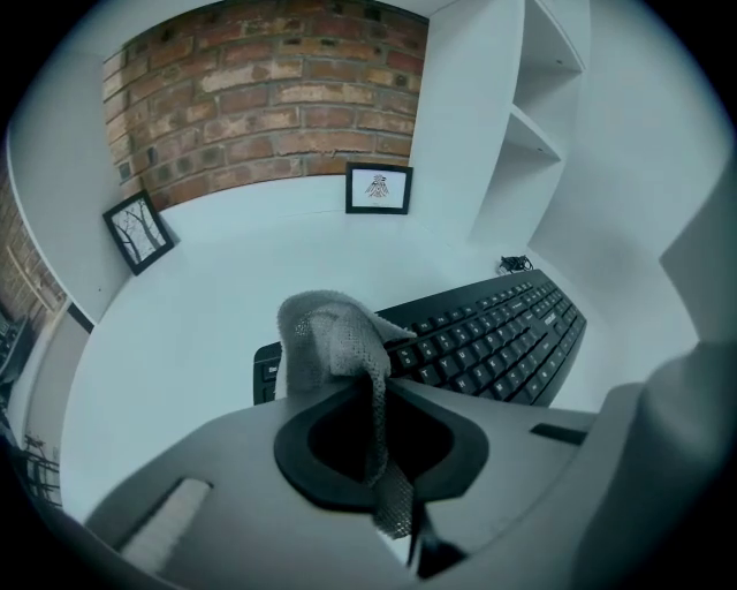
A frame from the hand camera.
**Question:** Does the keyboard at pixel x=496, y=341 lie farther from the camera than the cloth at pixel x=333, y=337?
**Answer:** yes

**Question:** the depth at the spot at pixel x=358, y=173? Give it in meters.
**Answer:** Relative to the camera, the spot at pixel x=358, y=173 sits at a depth of 0.334 meters.

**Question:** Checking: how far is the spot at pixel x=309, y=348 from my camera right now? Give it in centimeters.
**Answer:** The spot at pixel x=309, y=348 lies at roughly 10.3 centimeters from the camera.

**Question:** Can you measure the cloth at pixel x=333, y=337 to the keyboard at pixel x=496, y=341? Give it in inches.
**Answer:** Straight-line distance, the cloth at pixel x=333, y=337 to the keyboard at pixel x=496, y=341: 5.9 inches.

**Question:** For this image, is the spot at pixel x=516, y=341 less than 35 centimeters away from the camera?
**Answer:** yes

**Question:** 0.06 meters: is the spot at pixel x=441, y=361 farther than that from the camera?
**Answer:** yes

